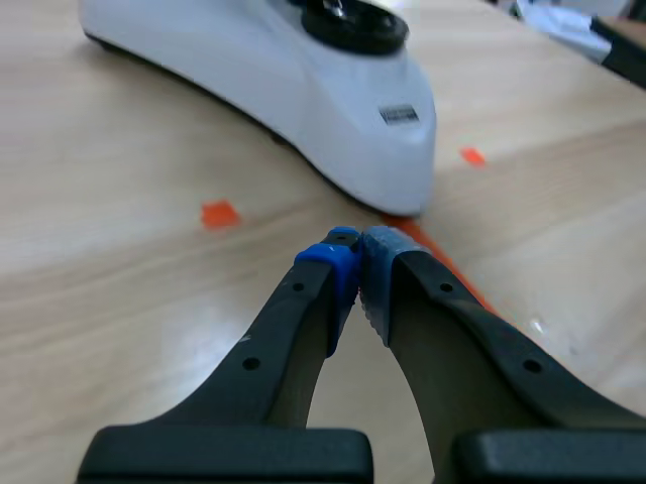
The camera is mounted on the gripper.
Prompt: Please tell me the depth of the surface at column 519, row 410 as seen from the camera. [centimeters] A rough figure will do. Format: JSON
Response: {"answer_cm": 6}

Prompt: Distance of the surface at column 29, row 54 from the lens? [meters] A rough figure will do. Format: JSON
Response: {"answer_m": 0.28}

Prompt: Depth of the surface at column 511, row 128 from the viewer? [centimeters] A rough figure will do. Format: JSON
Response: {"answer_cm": 38}

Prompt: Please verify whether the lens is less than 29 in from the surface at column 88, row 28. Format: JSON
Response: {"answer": true}

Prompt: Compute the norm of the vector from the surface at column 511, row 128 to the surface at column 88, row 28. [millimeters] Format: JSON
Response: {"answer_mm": 369}

